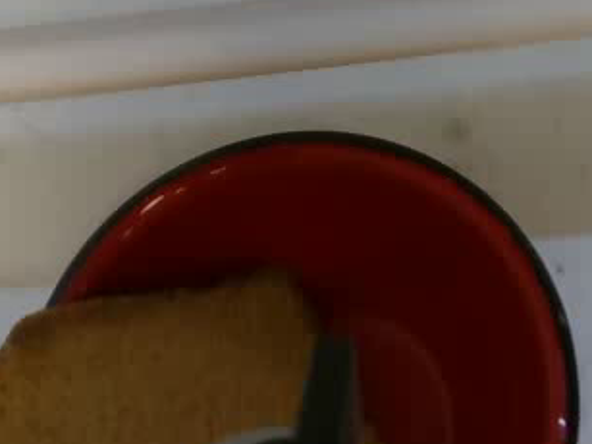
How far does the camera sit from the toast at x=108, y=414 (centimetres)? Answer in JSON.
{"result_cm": 32.5}

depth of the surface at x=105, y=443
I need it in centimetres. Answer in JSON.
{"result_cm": 32.0}

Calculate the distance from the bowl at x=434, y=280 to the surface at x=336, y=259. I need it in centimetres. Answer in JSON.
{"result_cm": 3.6}

